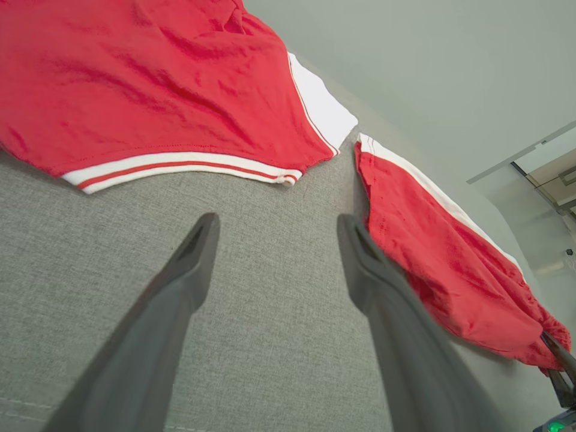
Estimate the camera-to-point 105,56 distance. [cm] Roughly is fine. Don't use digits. seventeen centimetres
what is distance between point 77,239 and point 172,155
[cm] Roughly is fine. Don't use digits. seven centimetres
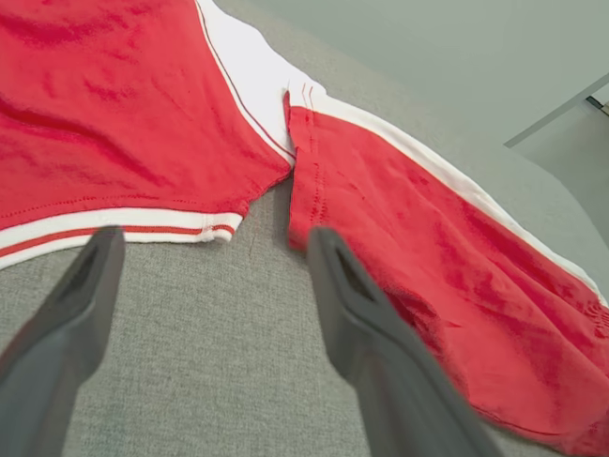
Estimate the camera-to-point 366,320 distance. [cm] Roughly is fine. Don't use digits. eight centimetres
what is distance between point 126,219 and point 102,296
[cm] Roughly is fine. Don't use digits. eleven centimetres
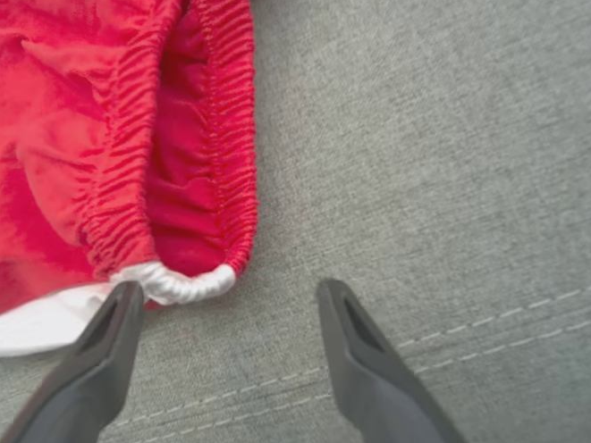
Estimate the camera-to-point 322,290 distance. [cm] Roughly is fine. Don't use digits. ten centimetres
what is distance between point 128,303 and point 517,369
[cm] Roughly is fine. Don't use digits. nine centimetres
